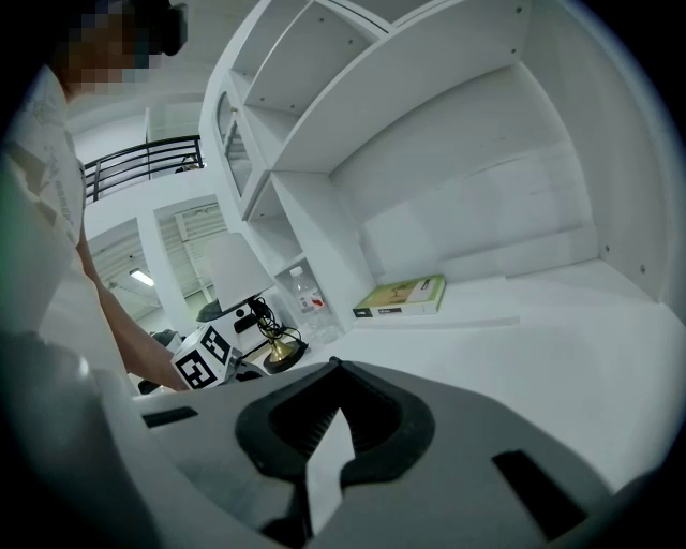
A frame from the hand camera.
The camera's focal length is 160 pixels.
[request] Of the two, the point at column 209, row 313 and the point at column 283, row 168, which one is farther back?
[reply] Looks like the point at column 209, row 313.
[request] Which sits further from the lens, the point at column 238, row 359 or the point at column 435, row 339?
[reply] The farther one is the point at column 435, row 339.
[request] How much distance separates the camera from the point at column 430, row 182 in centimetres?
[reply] I'd say 36.7 cm.
